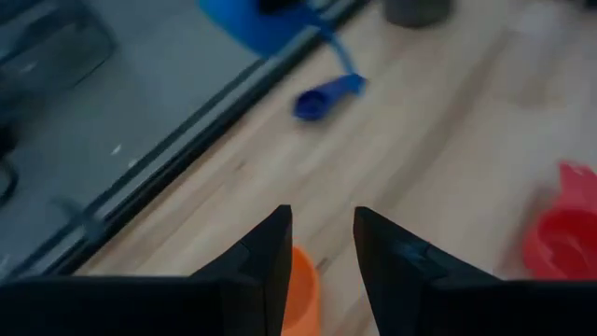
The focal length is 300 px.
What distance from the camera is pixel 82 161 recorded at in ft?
5.744

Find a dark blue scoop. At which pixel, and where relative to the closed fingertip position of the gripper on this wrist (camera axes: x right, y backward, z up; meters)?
(324, 96), offset (0.025, -0.339, 0.130)

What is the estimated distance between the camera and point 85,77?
2223 mm

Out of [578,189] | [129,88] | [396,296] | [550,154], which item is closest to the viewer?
[396,296]

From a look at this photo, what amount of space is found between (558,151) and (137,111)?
208.7cm

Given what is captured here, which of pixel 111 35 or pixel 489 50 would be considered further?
pixel 111 35

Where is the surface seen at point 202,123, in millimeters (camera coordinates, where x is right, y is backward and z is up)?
(-152, -470, 74)

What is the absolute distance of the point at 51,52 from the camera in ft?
7.988

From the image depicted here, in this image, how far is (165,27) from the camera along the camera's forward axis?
7.912 ft

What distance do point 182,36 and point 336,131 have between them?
230.5 centimetres

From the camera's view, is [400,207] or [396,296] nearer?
[396,296]

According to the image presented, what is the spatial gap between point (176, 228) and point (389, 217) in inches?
10.63

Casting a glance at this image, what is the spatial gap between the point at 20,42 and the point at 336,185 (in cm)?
323.2

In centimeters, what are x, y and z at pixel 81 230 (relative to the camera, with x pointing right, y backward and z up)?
(-28.1, -38.4, -7.6)

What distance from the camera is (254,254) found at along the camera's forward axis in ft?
0.223

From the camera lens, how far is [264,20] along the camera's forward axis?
18.3 centimetres

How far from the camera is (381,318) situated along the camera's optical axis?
8.1 centimetres

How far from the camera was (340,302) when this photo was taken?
0.312m
